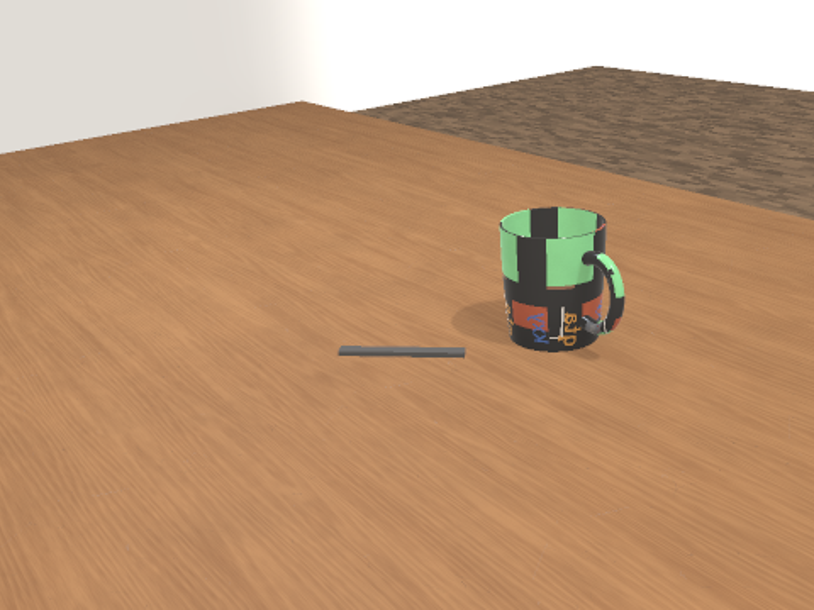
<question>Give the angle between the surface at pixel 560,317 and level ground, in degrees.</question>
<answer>86</answer>
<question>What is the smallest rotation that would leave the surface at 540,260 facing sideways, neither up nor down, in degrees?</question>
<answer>1</answer>
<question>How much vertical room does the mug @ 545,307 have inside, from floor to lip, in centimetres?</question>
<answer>7.8</answer>
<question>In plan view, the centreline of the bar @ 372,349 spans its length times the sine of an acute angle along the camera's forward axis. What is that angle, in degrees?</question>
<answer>11</answer>
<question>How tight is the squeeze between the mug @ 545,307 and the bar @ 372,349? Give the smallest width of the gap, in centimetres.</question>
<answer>3.7</answer>
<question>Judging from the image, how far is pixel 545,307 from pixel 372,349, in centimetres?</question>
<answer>12.9</answer>
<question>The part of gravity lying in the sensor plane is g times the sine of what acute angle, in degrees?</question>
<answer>68</answer>
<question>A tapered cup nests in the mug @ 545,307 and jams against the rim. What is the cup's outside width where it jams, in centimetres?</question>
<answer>7.2</answer>
